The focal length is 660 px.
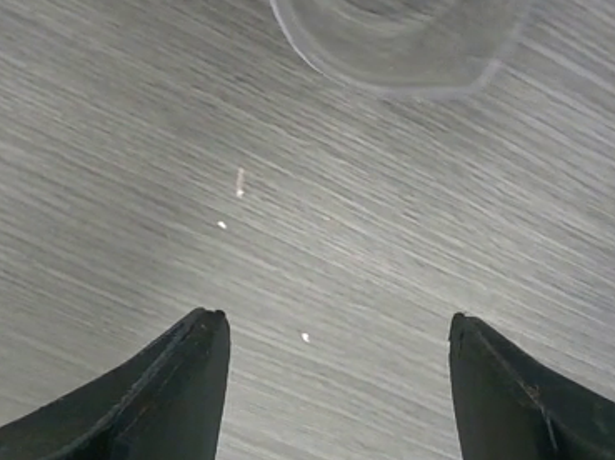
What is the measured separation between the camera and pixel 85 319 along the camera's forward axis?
25.9 cm

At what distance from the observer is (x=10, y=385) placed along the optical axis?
276mm

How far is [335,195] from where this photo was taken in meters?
0.229

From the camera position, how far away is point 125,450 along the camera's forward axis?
8.0 cm

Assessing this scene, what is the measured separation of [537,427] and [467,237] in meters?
0.157

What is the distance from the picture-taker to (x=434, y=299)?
0.245m

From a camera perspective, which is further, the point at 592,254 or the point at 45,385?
the point at 45,385

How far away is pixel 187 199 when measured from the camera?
233 millimetres

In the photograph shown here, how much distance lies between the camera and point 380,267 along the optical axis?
240 mm

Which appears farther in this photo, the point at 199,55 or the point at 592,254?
the point at 592,254

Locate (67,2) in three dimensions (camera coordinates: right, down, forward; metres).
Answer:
(-0.074, -0.070, 0.207)

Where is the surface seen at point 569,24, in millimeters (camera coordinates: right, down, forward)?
(81, -64, 198)

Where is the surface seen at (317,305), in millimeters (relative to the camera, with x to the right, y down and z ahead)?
(4, 29, 250)

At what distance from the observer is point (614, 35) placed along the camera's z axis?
19.9 cm

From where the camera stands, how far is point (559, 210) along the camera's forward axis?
226mm

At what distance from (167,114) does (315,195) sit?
0.057 metres

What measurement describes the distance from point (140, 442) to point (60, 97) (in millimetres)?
163

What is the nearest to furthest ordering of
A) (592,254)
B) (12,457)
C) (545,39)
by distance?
(12,457) < (545,39) < (592,254)

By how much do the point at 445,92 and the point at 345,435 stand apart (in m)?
0.151

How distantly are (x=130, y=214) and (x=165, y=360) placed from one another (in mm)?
138

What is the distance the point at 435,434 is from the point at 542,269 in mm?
88

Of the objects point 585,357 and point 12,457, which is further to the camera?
point 585,357

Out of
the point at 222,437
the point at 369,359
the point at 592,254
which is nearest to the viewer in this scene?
the point at 592,254
